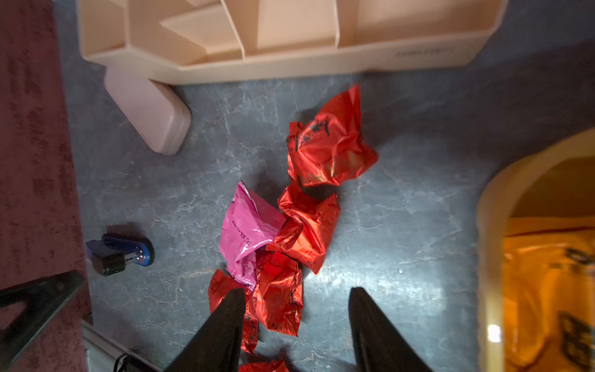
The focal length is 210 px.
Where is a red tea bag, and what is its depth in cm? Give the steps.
Position in the image: (329, 157)
Opposite edges: (318, 112), (338, 184)
Apparent size = sqrt((338 - 318)**2 + (184 - 112)**2) = 75 px
True size ~ 5.4 cm
Depth = focal length * true size / apparent size = 210 * 5.4 / 75 = 15.1 cm
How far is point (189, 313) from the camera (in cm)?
31.3
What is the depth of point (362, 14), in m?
0.164
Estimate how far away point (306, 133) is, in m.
0.162
